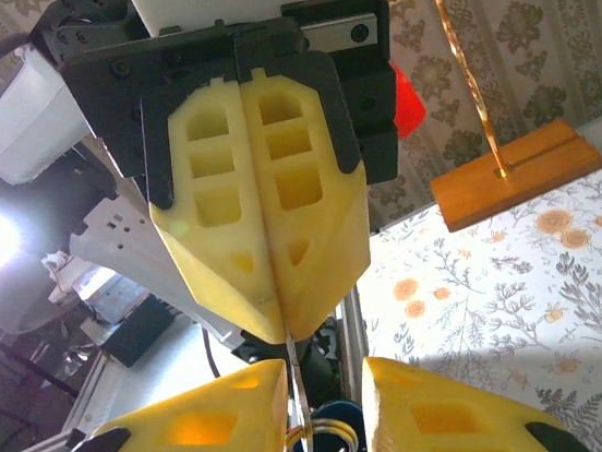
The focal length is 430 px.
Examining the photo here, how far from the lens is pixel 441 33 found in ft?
1.969

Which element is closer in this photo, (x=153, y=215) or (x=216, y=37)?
(x=153, y=215)

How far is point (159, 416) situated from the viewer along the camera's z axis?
0.068m

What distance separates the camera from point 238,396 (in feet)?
0.243

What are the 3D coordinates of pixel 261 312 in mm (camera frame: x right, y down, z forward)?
(-8, 18, 89)

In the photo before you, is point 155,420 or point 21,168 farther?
point 21,168

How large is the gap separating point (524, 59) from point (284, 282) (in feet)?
2.242

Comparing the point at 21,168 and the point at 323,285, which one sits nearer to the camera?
the point at 323,285

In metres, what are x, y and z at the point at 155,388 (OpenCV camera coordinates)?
(-0.248, 0.276, 0.740)

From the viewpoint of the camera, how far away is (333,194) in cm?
9.6

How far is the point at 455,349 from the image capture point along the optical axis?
1.522 ft

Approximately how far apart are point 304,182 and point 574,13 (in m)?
0.688

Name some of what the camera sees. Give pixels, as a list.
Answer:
- key (301,411)

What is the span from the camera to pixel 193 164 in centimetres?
10.4

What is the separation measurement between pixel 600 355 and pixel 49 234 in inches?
20.16

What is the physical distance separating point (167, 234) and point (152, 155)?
21 mm

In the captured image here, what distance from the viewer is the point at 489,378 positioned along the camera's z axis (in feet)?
1.376

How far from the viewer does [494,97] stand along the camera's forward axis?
2.139 ft
